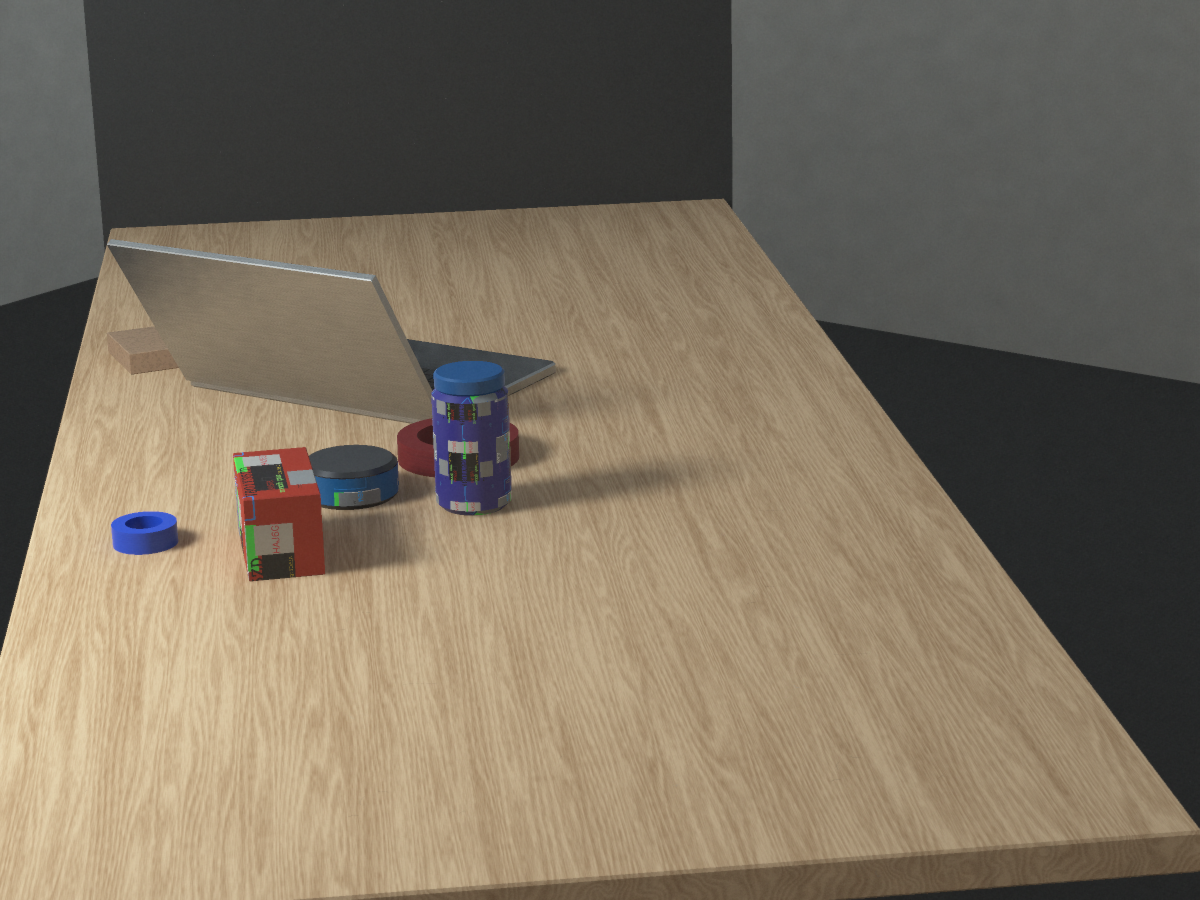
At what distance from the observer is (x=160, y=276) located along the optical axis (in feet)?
8.139

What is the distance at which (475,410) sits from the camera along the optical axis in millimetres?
2194

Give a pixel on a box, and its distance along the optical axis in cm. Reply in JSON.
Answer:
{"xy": [279, 514], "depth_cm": 207.8}

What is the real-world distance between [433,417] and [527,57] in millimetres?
1165

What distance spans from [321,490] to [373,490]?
0.149 feet

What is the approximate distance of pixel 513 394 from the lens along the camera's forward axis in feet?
8.417

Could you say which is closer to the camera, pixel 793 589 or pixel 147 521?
pixel 793 589

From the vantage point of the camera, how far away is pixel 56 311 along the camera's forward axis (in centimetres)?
630.1

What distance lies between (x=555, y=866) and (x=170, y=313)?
1.073m

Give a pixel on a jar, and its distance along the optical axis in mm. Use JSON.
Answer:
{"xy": [471, 438], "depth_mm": 2201}

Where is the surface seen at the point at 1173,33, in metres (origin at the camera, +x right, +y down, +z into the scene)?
(1.198, -0.870, 5.350)

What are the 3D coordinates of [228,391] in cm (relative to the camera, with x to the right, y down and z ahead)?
(-37.6, -5.9, 258.9)

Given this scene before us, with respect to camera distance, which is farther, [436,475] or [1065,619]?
[1065,619]

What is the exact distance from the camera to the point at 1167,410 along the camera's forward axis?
535.6cm

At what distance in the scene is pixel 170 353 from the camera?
267.1 cm

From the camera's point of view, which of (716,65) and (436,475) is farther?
(716,65)

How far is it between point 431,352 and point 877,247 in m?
3.372

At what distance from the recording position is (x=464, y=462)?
220.9cm

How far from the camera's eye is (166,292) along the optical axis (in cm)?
249.9
